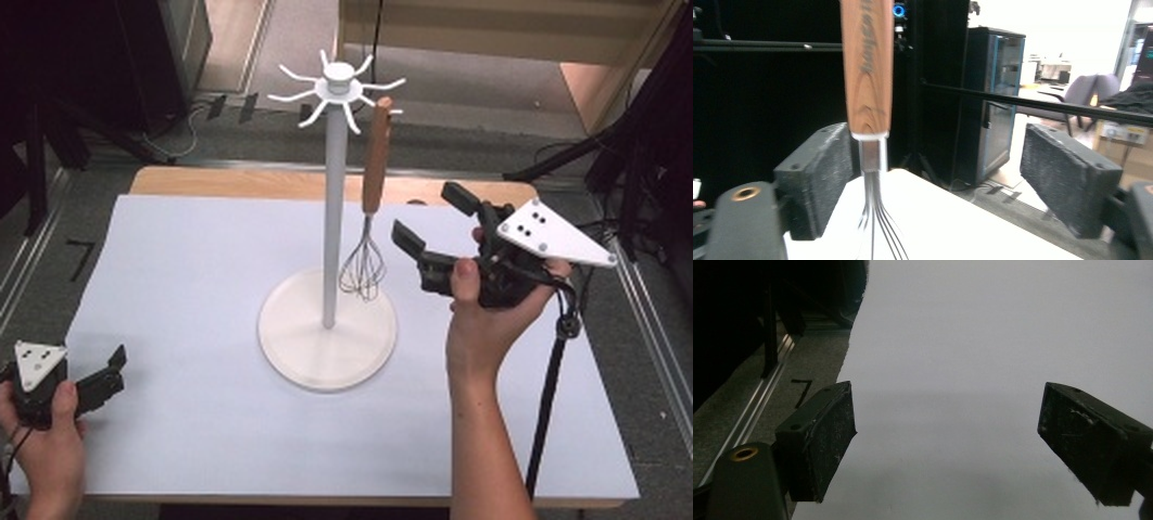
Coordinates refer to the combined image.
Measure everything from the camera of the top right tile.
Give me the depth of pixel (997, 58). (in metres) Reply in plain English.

As far as I can tell, pixel (997, 58) is 1.53 m from the camera.

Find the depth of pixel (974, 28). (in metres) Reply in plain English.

From where the picture was taken, pixel (974, 28) is about 1.40 m away.

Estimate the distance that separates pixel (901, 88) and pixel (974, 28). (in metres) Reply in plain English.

Pixel (901, 88) and pixel (974, 28) are 0.57 m apart.

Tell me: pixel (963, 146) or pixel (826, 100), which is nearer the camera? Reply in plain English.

Comparing pixel (963, 146) and pixel (826, 100), the smaller distance from the camera belongs to pixel (826, 100).

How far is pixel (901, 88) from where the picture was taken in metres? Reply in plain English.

Pixel (901, 88) appears at a camera distance of 1.49 m.

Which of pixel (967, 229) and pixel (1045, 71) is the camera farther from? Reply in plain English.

Comparing pixel (967, 229) with pixel (1045, 71), the object at greater depth is pixel (1045, 71).

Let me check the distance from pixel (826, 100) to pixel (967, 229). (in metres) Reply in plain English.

Measured point to point, pixel (826, 100) and pixel (967, 229) are 1.01 m apart.

